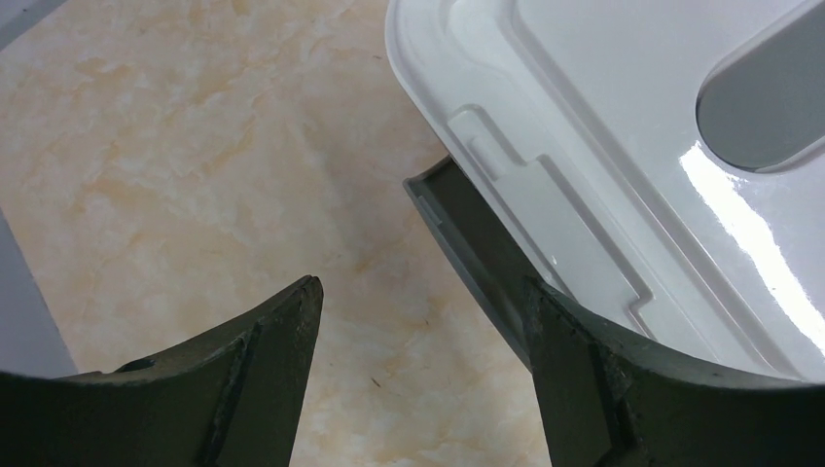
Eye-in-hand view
<question>Sideways, where's the lid compared to the fingertips in centimeters? Round it. Spell it out.</question>
<answer>seven centimetres to the right</answer>
<question>Give me the depth of the lid. (in centimeters) Round it. Spell it out.</question>
<answer>twelve centimetres</answer>
